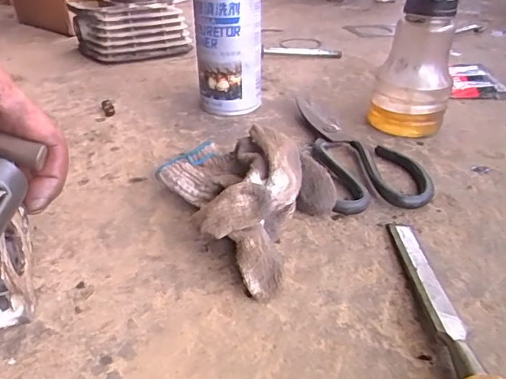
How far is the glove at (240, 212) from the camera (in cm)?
31.7
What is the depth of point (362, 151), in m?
0.405
